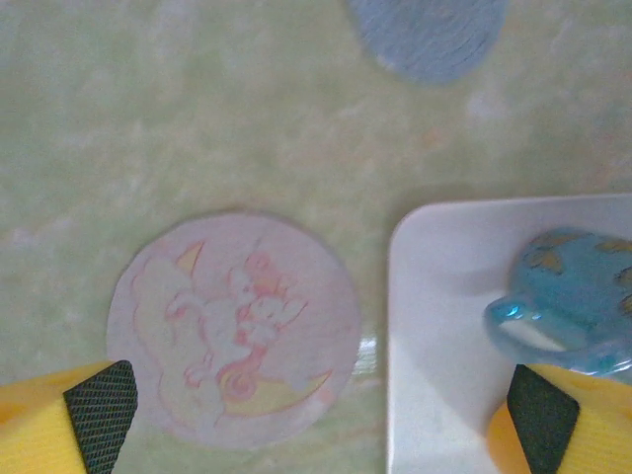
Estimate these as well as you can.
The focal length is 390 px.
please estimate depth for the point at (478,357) ~0.312 m.
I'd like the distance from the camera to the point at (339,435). ~0.308 m.
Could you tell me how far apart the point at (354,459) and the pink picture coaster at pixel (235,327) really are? ~0.152 m.
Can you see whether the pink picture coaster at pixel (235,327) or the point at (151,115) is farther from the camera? The pink picture coaster at pixel (235,327).
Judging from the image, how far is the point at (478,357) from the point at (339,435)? ~0.128 m.
